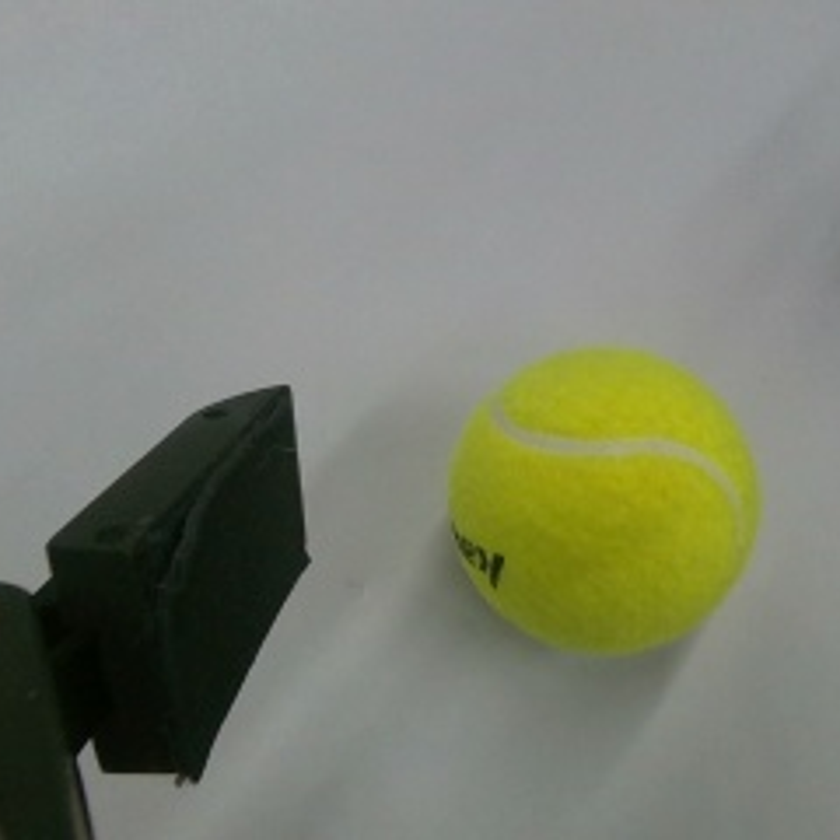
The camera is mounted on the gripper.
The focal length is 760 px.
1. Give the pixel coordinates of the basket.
not in the image
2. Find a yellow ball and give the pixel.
(603,502)
